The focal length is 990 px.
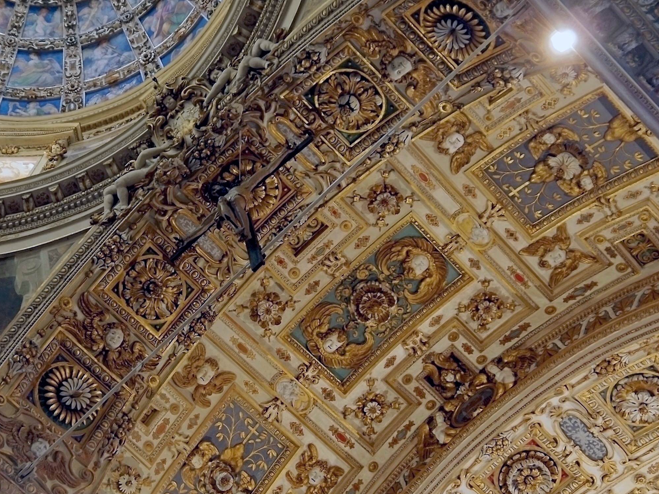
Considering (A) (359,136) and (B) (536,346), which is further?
(B) (536,346)

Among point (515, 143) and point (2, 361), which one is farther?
point (515, 143)

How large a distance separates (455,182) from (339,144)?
6.02 feet

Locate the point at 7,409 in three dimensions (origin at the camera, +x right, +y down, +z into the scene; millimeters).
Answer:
(-3432, 1740, 10304)

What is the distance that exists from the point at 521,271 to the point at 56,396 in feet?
20.2

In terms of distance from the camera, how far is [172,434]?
40.1ft

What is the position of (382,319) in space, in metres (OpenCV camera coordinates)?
(0.68, 0.95, 13.12)

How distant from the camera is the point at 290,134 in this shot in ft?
37.2

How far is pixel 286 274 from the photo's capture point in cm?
1244

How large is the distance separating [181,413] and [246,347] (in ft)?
3.80

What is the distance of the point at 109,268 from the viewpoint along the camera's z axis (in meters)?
11.1

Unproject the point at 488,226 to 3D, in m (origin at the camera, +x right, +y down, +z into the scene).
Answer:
(1.98, -0.25, 12.80)

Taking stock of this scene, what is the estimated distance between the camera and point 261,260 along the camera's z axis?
11.1 m

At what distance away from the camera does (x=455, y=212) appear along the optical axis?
12.7m

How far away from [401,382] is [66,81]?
843 cm

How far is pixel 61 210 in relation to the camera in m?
12.1

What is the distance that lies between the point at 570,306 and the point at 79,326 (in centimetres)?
642

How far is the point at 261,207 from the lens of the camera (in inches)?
451

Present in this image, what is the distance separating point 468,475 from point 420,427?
89 cm

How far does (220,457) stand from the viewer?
12.7m

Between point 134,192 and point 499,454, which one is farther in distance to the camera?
point 499,454
